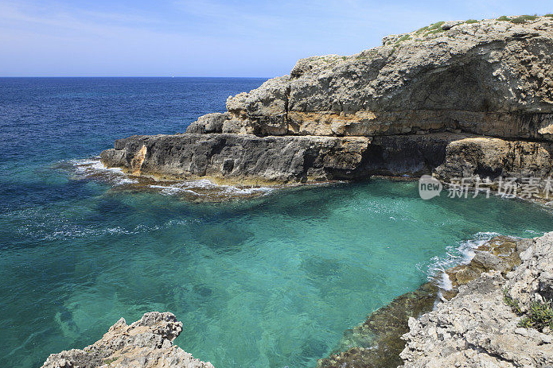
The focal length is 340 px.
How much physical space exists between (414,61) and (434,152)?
29.9ft

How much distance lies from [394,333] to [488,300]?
13.2 ft

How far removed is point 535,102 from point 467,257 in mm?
16172

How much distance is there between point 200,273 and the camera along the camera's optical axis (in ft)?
63.5

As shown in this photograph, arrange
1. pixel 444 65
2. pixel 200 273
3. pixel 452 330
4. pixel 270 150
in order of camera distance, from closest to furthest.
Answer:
1. pixel 452 330
2. pixel 200 273
3. pixel 444 65
4. pixel 270 150

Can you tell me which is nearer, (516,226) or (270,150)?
(516,226)

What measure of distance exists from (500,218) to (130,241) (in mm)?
26925

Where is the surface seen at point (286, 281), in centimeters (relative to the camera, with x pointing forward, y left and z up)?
(1853, -57, -541)

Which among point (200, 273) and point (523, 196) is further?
point (523, 196)

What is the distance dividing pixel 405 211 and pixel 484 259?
9538 mm

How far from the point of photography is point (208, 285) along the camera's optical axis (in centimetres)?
1819

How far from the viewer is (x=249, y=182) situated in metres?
33.6

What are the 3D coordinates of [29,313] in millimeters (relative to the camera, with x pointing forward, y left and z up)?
(15892, 11728, -6147)

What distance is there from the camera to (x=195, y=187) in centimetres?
3294

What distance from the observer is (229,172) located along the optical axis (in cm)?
3395

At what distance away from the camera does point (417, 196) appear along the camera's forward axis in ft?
99.3

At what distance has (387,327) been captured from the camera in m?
14.7

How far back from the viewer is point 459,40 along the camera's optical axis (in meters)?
28.1

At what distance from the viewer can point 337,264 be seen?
65.8 feet

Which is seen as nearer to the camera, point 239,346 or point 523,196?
point 239,346

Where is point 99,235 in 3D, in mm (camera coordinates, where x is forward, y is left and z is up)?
(23464, 12392, -3613)

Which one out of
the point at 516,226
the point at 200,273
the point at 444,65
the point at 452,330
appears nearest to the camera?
the point at 452,330

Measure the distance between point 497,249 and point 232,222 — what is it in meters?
17.6
